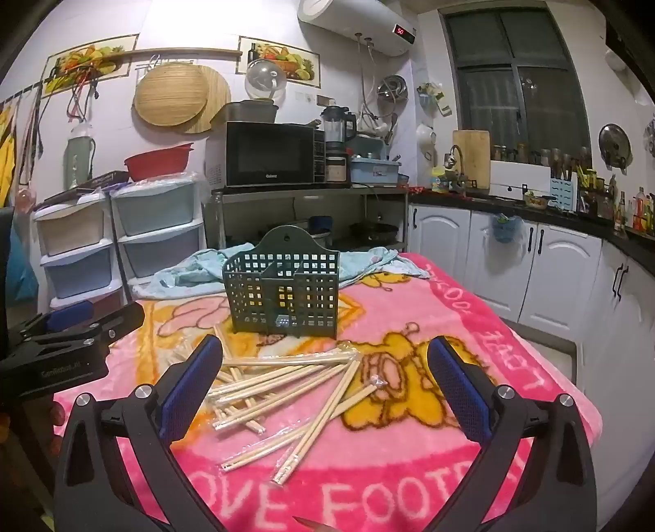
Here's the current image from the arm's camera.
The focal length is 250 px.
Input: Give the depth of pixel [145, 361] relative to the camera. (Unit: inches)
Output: 11.7 inches
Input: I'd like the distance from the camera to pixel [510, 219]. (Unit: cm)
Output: 100.7 centimetres
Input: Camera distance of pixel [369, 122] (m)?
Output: 1.643 metres
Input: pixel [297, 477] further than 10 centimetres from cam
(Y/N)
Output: Y
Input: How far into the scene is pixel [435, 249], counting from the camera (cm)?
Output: 146.9 centimetres
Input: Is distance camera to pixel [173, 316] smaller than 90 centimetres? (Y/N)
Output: Y
